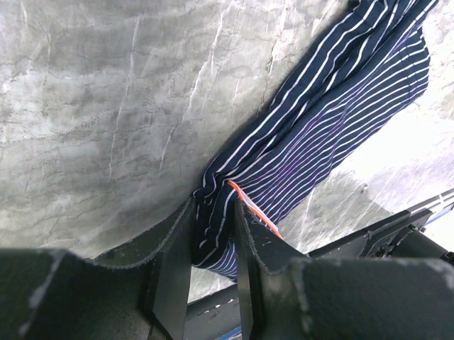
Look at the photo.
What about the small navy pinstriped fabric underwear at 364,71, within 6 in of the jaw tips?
Yes
